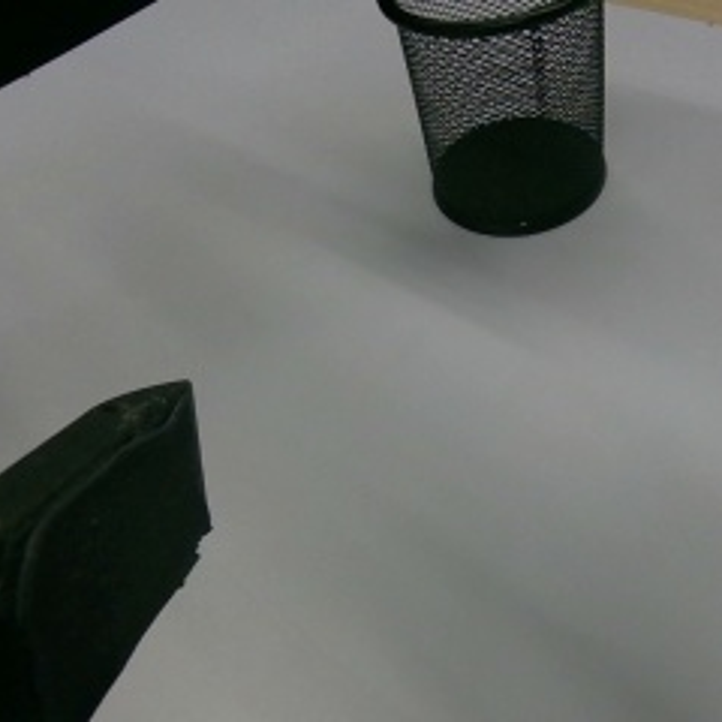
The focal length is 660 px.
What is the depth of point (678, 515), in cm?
20.5
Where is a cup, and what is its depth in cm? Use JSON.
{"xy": [512, 115], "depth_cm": 24.6}
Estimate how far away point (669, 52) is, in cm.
35.8
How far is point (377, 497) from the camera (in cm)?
22.6
